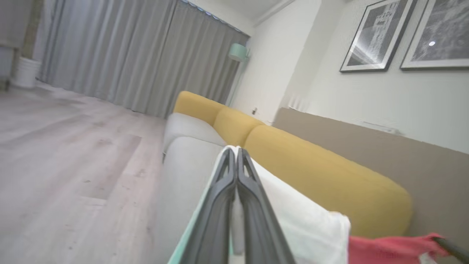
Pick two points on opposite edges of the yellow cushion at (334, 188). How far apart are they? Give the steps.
True span ≈ 112.9 cm
Edge pixels: (245, 144), (407, 225)
Span in pixels = √((407 − 245)² + (225 − 144)²) = 181 px
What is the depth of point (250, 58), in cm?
310.9
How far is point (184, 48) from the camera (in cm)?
319.9
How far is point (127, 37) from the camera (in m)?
2.88
